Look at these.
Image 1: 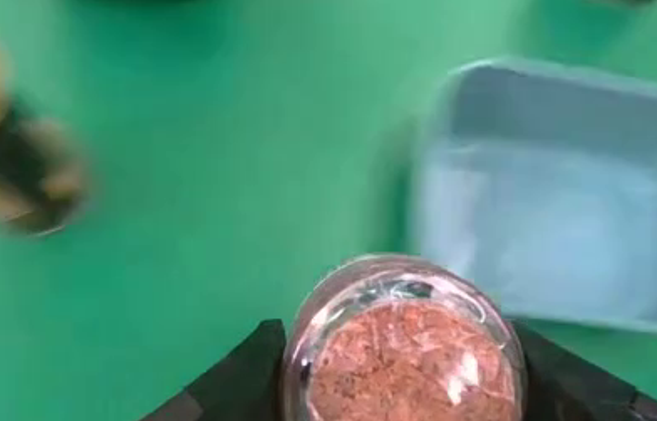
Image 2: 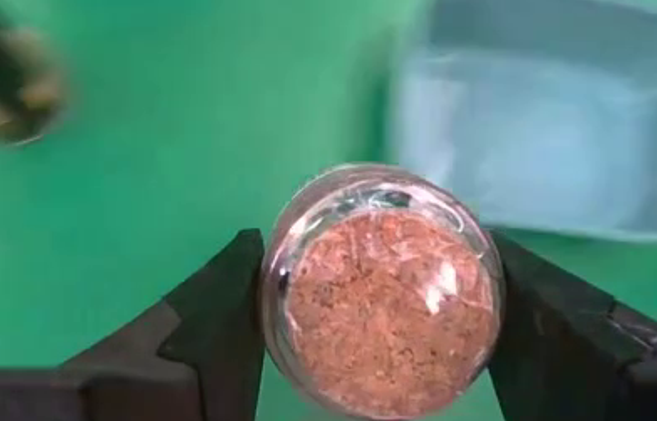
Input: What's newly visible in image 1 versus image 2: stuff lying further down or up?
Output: up
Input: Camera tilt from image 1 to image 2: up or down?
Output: down
